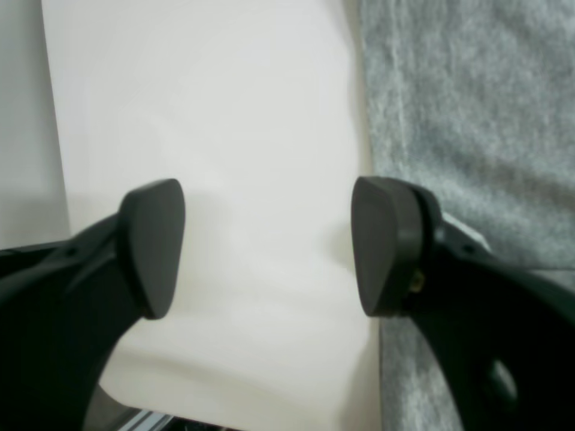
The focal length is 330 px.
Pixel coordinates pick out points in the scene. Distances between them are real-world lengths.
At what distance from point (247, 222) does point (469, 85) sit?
0.513ft

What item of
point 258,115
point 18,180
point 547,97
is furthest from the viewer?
point 18,180

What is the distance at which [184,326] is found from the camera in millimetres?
265

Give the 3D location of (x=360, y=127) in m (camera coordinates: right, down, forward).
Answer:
(0.044, -0.053, 0.199)

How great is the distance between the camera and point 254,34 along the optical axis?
0.737ft

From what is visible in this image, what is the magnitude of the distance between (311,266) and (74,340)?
162 mm

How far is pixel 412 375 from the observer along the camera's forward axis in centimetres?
19.8

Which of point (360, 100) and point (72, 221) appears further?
point (72, 221)

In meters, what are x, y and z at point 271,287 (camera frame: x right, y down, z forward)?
(-0.012, 0.051, 0.230)

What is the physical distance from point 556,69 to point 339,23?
0.117 meters

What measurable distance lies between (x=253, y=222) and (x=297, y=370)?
4.25 inches

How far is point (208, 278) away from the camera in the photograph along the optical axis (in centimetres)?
25.0

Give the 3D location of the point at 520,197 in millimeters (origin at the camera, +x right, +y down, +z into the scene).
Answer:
(120, -9, 171)

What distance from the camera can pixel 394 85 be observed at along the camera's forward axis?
0.626 ft

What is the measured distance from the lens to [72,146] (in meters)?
0.295

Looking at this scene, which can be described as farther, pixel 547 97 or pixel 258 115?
pixel 258 115

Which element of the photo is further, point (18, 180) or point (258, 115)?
point (18, 180)

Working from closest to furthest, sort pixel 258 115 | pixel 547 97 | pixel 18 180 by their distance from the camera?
pixel 547 97 → pixel 258 115 → pixel 18 180

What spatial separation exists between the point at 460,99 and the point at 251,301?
0.601 ft

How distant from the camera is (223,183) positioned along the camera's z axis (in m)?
0.238

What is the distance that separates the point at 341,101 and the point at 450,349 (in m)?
0.163

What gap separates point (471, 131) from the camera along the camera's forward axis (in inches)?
6.91

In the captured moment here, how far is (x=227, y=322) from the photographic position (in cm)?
24.8
